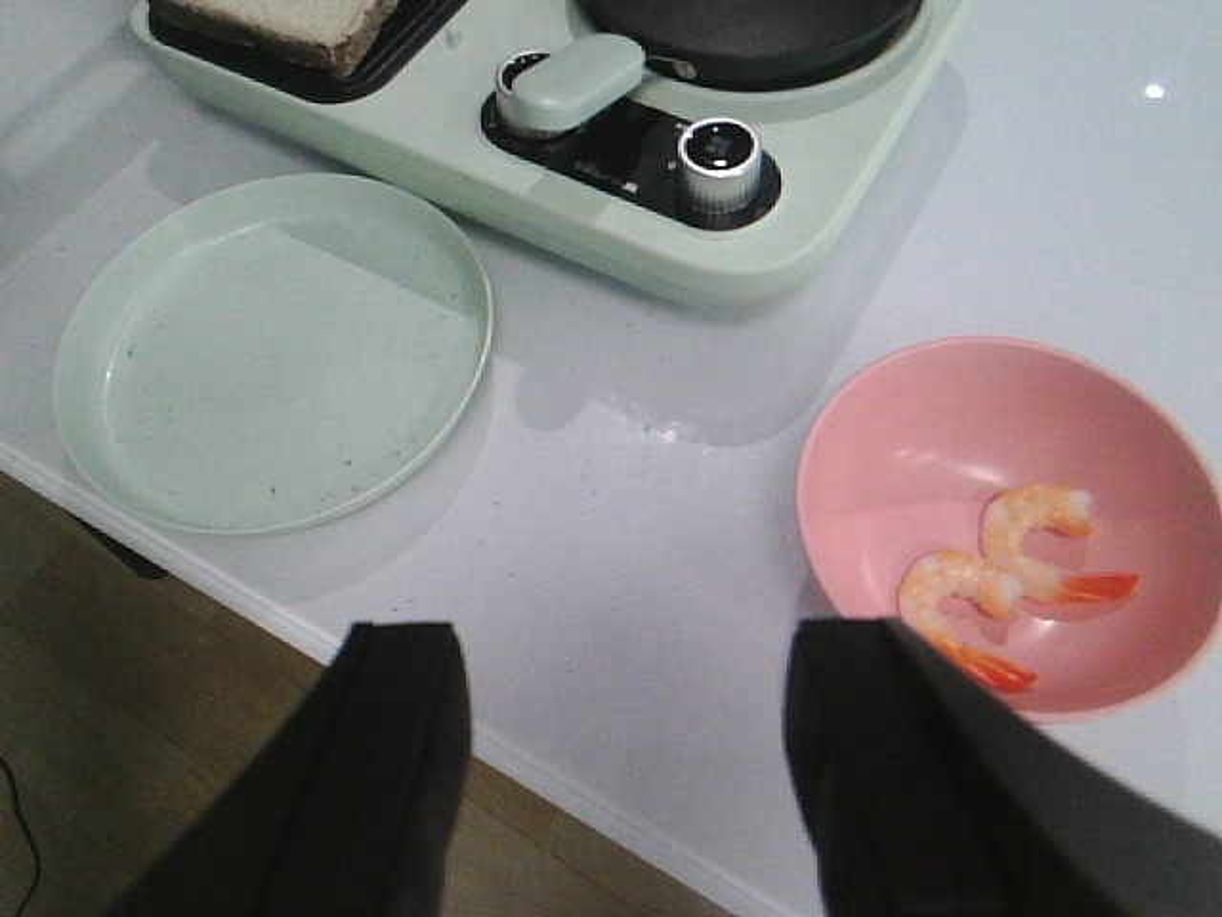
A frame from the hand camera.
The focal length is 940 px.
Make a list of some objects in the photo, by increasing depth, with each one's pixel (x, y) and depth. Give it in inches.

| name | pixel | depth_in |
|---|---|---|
| shrimp | [936, 575] | 13.5 |
| shrimp | [1012, 514] | 13.7 |
| pink bowl | [902, 465] | 14.0 |
| light green plate | [287, 352] | 16.4 |

